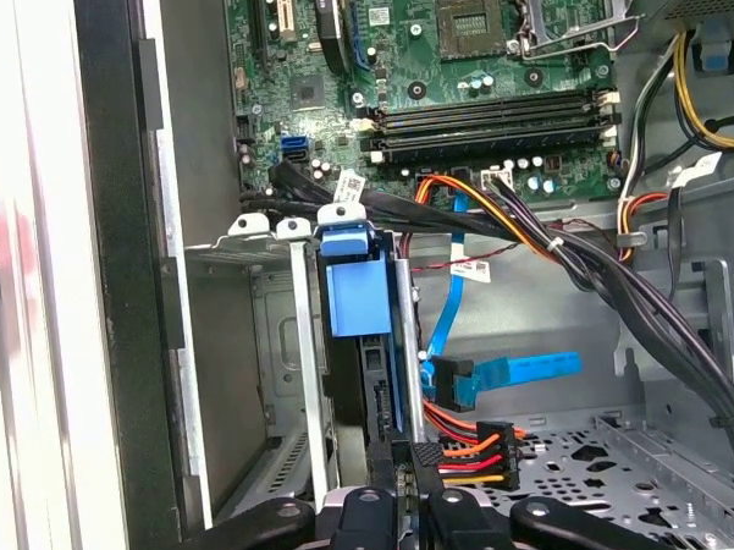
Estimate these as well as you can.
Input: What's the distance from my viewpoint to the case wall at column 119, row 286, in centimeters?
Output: 16.2 cm.
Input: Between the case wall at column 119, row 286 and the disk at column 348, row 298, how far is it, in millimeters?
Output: 77 mm.
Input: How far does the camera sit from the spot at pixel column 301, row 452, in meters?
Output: 0.272 m.
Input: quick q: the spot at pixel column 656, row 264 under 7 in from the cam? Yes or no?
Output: No.
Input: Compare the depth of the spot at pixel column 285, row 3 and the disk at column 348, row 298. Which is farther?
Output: The spot at pixel column 285, row 3.
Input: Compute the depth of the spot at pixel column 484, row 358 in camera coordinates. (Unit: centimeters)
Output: 32.6 cm.
